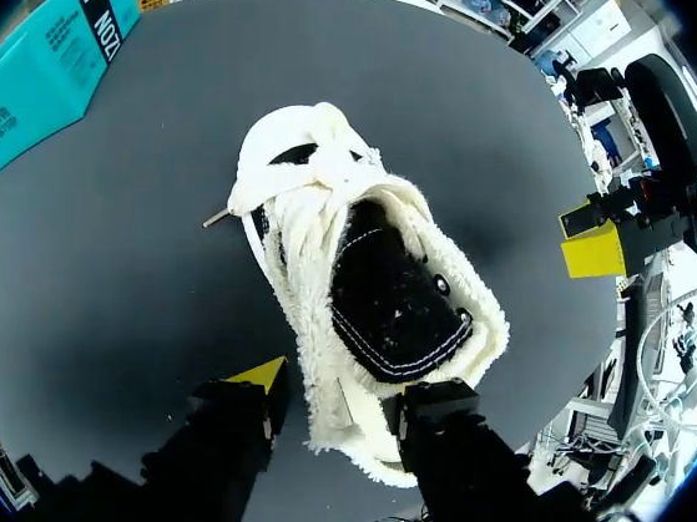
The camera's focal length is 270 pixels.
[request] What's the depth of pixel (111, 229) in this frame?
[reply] I'd estimate 5.5 inches.
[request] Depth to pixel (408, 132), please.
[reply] About 8.6 inches.
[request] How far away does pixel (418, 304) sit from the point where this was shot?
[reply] The camera is 3.6 inches from pixel (418, 304).
